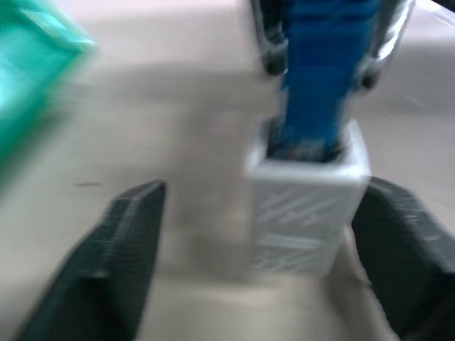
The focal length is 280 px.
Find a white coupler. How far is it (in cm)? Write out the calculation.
Location: (307, 202)
Edge pixels: (252, 205), (361, 196)
Apparent size = √((361 − 252)² + (205 − 196)²) = 109 px
Actual size ≈ 2.8 cm
Distance from the camera = focal length × actual size ÷ apparent size = 280 × 2.8 ÷ 109 = 7.2 cm
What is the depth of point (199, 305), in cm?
8.5
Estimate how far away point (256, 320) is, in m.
0.08
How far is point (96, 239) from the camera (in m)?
0.06
